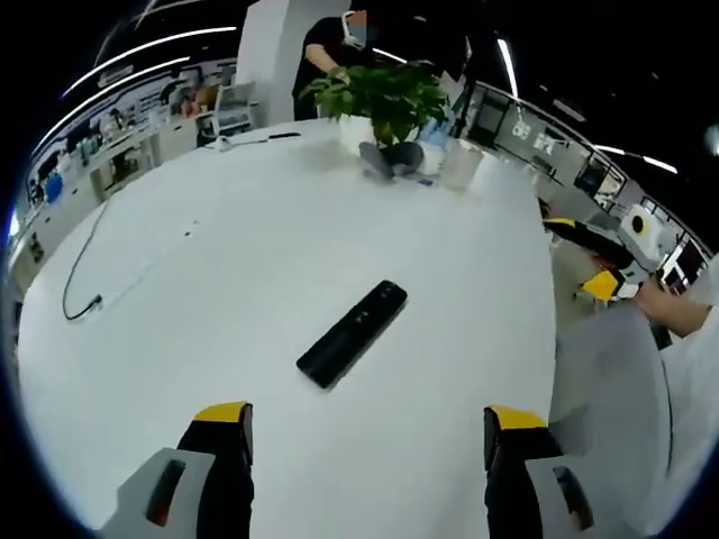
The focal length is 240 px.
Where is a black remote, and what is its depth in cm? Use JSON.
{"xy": [343, 343], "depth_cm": 23.1}
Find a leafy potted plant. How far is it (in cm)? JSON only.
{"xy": [385, 101], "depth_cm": 43.1}
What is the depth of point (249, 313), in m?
0.243
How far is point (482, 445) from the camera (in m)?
0.188
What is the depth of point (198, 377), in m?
0.182
